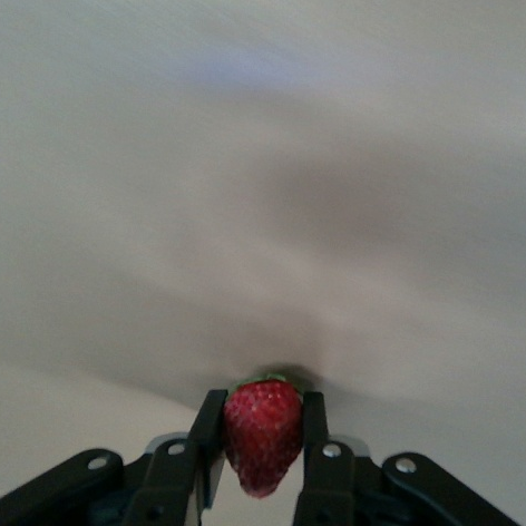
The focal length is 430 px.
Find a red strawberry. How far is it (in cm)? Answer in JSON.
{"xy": [264, 409], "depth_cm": 13.1}
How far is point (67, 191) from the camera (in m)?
0.143
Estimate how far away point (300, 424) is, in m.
0.135
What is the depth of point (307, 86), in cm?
12.1
